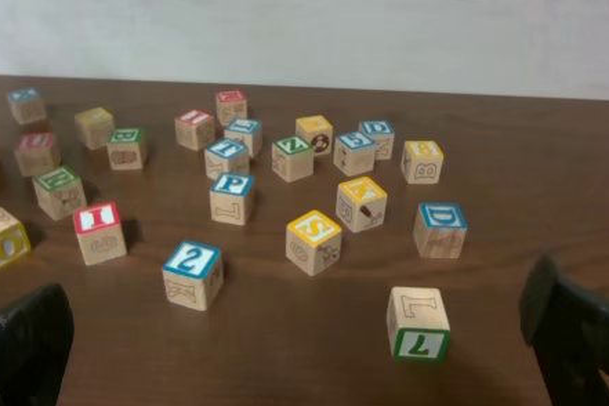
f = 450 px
Which way should a wrist camera swing, right or left, to re-center its view from the yellow-faced cube @ column 312, row 232 to the green-lettered cube @ column 61, row 195?
left

If the frame were rotated by two half-turns, where would the yellow-faced cube @ column 312, row 232 sit relative to the green-lettered cube @ column 61, row 195, left or right?
right

